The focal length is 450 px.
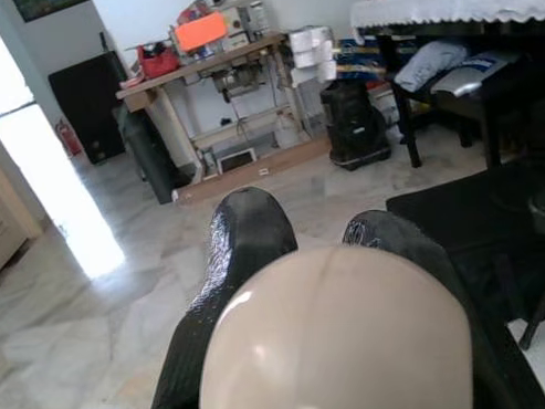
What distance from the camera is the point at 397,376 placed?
0.053 metres

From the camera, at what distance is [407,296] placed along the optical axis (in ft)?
0.200

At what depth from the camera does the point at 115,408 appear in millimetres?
1297

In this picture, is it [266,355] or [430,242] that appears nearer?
[266,355]

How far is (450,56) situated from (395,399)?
1.632 m

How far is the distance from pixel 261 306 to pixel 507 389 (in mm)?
36

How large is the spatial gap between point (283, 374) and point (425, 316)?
0.020 metres

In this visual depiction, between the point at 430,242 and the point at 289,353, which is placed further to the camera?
the point at 430,242

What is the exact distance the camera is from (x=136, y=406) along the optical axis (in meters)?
1.275

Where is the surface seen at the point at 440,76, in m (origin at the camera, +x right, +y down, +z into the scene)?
(0.558, -0.425, 1.451)

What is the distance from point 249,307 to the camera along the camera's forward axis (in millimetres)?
66

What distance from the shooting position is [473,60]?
1.345 meters

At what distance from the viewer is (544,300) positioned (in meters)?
0.921

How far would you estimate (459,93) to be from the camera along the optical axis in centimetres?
128.0

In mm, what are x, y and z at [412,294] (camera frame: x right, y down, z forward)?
(20, 13, 62)

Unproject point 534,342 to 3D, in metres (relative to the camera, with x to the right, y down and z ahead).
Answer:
(0.598, 0.314, 0.990)

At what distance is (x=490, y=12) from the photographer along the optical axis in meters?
1.128

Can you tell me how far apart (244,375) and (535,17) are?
3.904ft
